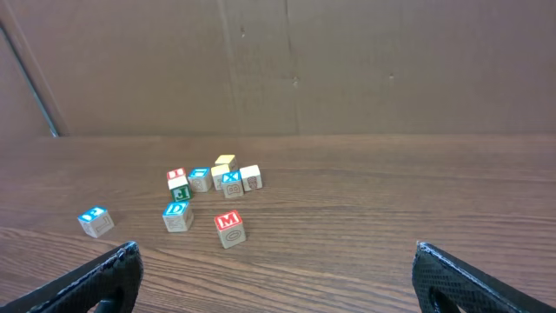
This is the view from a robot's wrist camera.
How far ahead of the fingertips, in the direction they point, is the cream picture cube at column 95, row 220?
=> 25.3 cm.
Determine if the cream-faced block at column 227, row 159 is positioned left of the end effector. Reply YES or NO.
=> YES.
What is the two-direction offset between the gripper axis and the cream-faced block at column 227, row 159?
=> 9.0 cm to the left, 14.8 cm down.
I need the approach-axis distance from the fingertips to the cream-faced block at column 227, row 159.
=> 39.0 cm.
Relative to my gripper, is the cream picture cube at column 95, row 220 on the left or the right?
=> Left.
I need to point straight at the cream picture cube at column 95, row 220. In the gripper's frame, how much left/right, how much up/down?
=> 25.9 cm to the left, 18.0 cm down.
